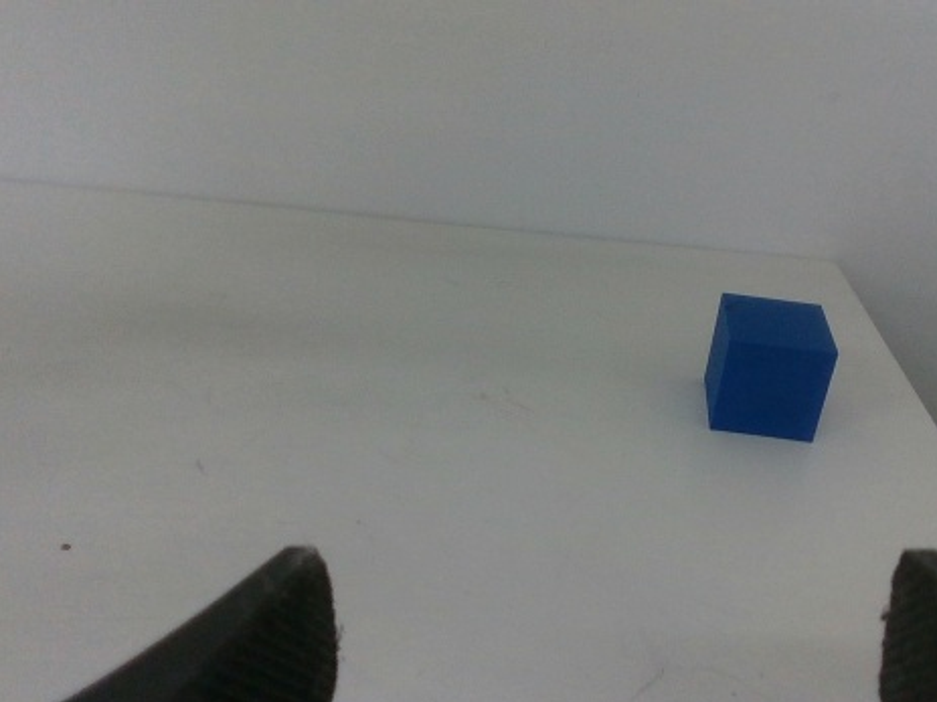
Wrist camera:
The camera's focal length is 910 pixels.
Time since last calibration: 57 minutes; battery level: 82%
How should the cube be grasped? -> Close the fingers gently on two opposite flat sides, taking care near the wall beside it.
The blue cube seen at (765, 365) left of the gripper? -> No.
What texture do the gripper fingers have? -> Ridged, with parallel grooves
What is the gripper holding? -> Nothing
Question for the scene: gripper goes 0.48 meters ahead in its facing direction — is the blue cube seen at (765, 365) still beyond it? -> No.
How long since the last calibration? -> The last calibration was 57 minutes ago.
